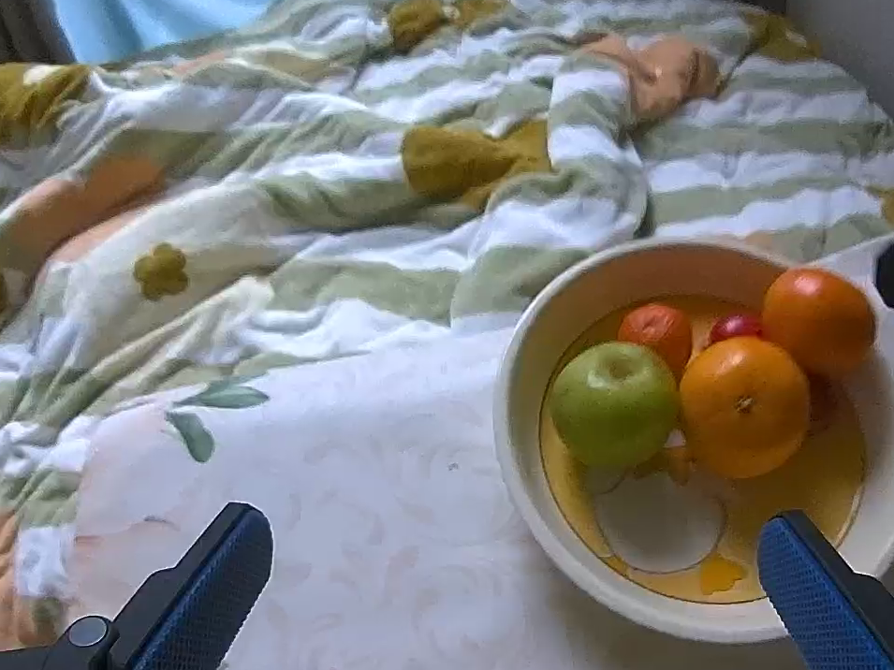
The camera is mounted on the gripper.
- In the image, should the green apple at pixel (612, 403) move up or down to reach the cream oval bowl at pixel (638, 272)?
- up
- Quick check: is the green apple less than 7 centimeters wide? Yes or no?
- yes
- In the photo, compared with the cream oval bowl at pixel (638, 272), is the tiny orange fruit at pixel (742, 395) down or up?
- down
